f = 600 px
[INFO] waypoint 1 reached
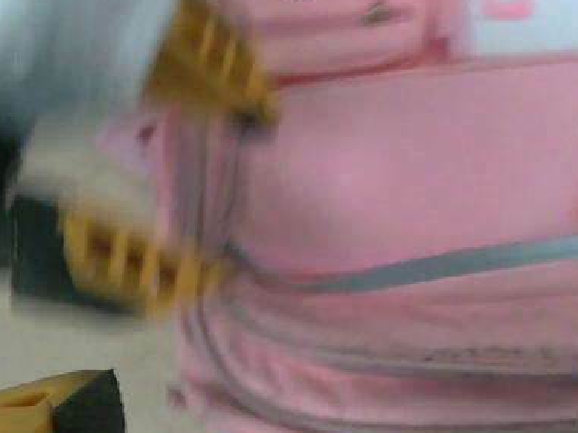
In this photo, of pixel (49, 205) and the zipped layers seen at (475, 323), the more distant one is the zipped layers seen at (475, 323).
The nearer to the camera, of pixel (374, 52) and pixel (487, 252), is pixel (487, 252).
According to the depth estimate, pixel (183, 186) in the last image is 30.1 centimeters from the camera.
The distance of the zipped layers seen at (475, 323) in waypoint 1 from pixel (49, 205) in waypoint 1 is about 17.1 centimeters.
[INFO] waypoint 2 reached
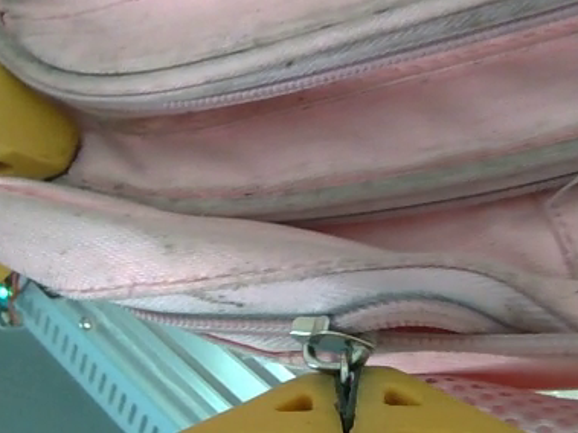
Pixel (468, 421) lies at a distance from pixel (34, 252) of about 9.6 centimeters.
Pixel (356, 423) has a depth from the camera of 7.4 centimeters.
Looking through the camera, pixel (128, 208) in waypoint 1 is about 39.4 centimeters away.
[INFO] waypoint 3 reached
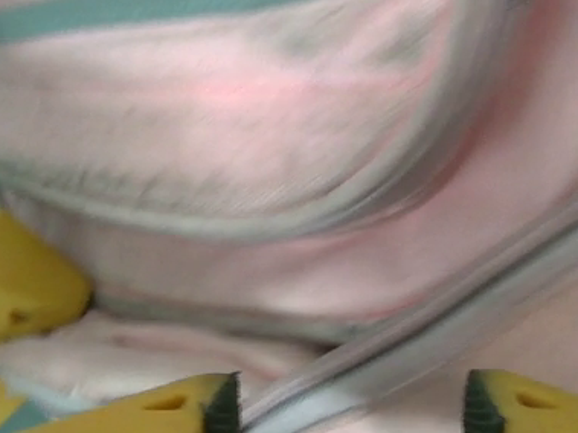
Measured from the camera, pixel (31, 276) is 17.2 centimeters away.
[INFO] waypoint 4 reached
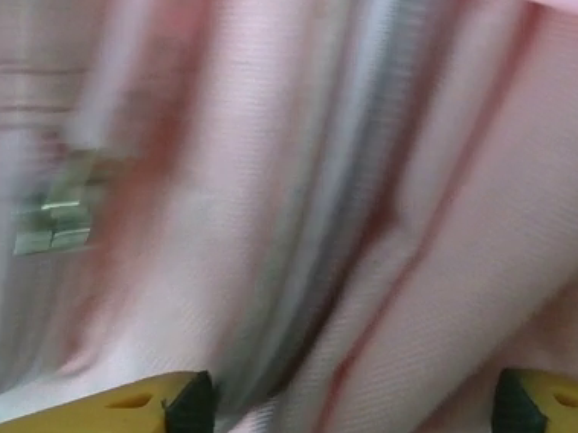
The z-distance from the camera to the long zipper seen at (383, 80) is 7.3 centimeters.
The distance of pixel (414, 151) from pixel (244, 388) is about 4.8 centimeters.
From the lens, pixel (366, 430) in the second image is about 7.2 centimeters away.
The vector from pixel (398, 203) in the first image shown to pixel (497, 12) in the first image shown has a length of 12.4 centimeters.
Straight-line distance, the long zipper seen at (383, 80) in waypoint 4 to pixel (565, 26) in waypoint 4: 2.2 centimeters.
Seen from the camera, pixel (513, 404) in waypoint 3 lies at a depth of 7.8 centimeters.
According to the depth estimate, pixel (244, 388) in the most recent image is 9.9 centimeters from the camera.
